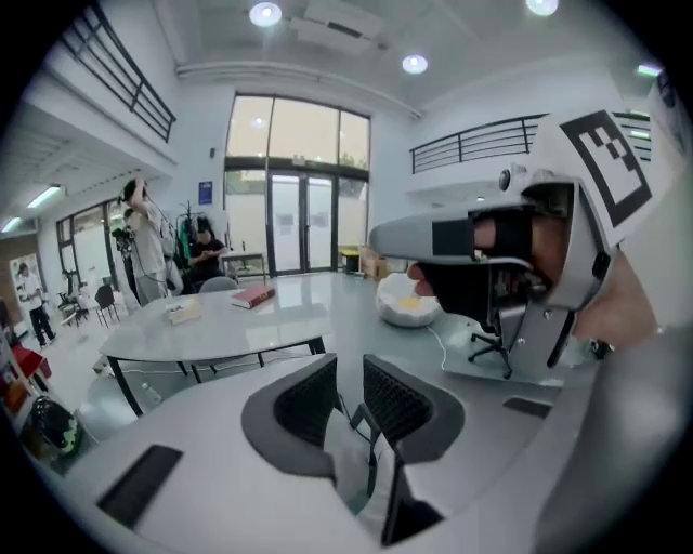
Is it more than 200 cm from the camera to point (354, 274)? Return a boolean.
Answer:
true
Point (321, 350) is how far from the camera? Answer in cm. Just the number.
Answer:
64.1
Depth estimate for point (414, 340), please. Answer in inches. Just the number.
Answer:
65.1
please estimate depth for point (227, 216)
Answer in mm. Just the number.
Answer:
2525
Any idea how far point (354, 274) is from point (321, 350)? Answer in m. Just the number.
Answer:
3.475
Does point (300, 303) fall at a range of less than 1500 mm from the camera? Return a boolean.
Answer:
true
